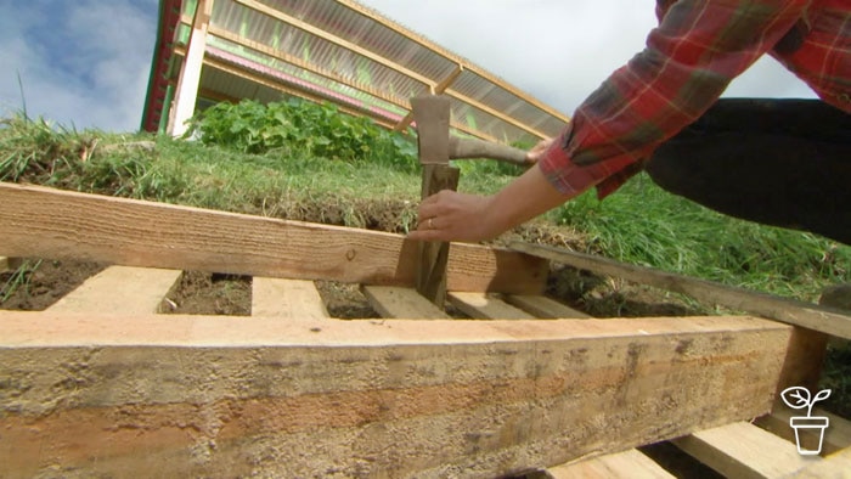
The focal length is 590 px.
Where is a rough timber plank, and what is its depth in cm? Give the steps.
Position in the image: (120, 291)
Edges: (50, 306), (179, 277)
Apparent span = √((179 - 50)² + (306 - 277)²) = 132 px
True span ≈ 14.0 cm
Distance from the camera = focal length · true span / apparent span = 590 · 14.0 / 132 = 62.6 cm
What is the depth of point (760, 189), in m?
0.843
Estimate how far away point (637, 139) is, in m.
0.571
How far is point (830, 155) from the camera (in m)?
0.802
